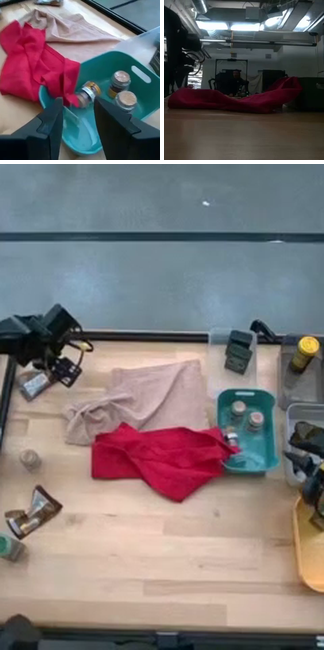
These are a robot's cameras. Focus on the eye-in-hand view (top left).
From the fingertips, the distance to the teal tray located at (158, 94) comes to 0.228 metres.
